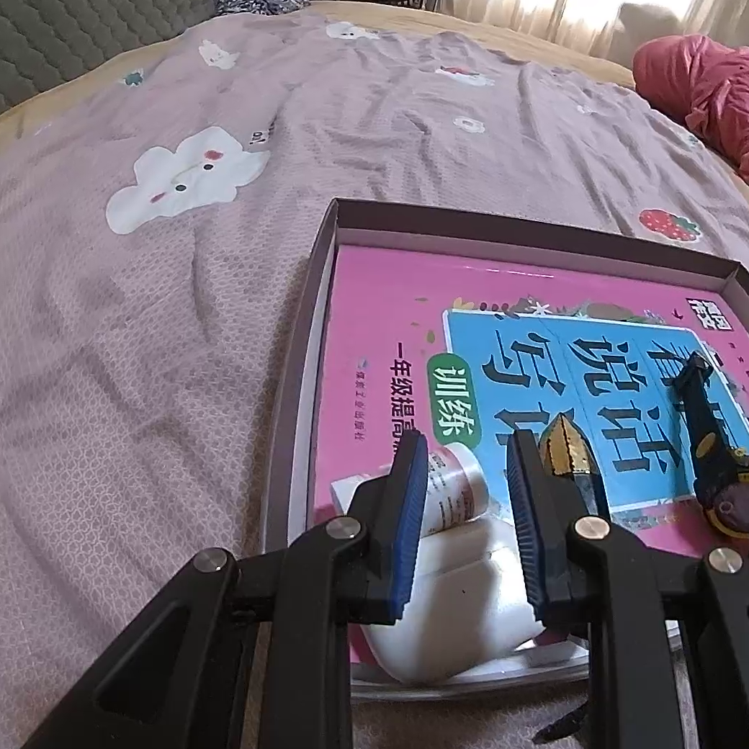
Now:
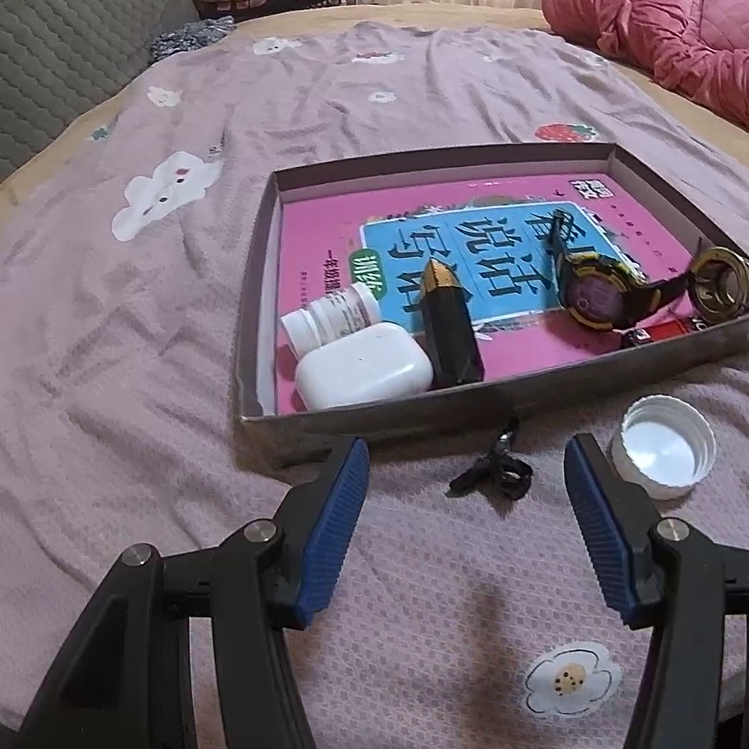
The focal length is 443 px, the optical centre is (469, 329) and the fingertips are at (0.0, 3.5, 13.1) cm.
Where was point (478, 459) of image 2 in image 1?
[577, 707]
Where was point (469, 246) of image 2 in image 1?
[588, 382]
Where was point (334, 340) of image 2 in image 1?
[421, 538]
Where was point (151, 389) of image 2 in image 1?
[110, 503]
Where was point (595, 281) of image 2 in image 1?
out of view
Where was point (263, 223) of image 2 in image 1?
[313, 277]
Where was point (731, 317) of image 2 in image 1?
out of view
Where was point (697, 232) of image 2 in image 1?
out of view
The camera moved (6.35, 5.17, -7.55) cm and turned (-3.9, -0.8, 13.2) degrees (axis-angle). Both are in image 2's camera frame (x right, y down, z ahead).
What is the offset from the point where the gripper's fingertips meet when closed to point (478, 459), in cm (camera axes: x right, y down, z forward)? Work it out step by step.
In image 1: (577, 707)
Lens distortion: too large to triangulate
Estimated depth ≈ 18.9 cm
Right of the camera ≈ 0.4 cm
Down from the camera ≈ 5.7 cm
Offset = (right, down, depth) − fingertips = (0.4, 5.7, 18.9) − (0.0, 3.5, 13.1) = (0.4, 2.2, 5.8) cm
Would the fingertips close on that exact spot? no
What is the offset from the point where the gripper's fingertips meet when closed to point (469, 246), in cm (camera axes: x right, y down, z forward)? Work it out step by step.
In image 1: (588, 382)
Lens distortion: small
Corrected for the turn = (588, 382) rotated by (3.9, 0.8, -13.2) degrees = (600, 323)
Parallax in x = 600 − 469 = 131 px
Pixels from centre = 600 − 469 = 131 px
Depth = (focal length × move right − pixels from centre × move ahead) ÷ parallax = (443 × 6.35 − 131 × (-7.55)) ÷ 131 = (2813.05 − (-989.05)) ÷ 131 = 3802.1 ÷ 131 = 29.0 cm
Right of the camera = (x − centre x) × depth ÷ focal length = (469 − 469) × 29.0 ÷ 443 = 0.0 cm
Down from the camera = (y − centre y) × depth ÷ focal length = (246 − 329) × 29.0 ÷ 443 = -5.4 cm
Offset = (right, down, depth) − fingertips = (0.0, -5.4, 29.0) − (0.0, 3.5, 13.1) = (0.0, -8.9, 15.9) cm
Would the fingertips close on that exact spot? no
